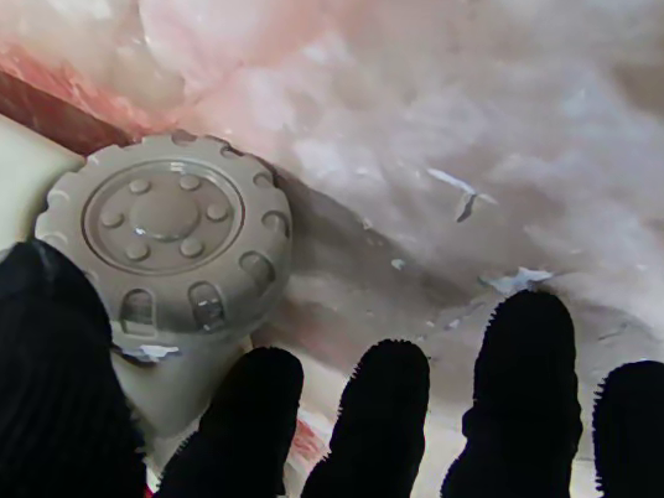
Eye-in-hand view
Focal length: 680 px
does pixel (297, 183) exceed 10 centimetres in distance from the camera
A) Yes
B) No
A) Yes
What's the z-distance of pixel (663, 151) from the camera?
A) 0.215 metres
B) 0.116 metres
B) 0.116 metres
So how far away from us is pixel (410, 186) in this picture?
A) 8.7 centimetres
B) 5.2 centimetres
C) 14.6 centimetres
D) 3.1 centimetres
C) 14.6 centimetres
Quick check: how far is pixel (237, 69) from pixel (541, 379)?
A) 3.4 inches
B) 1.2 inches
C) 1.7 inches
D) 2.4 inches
A) 3.4 inches
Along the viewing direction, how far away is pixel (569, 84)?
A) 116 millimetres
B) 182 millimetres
A) 116 millimetres
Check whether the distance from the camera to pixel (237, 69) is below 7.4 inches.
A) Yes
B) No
A) Yes
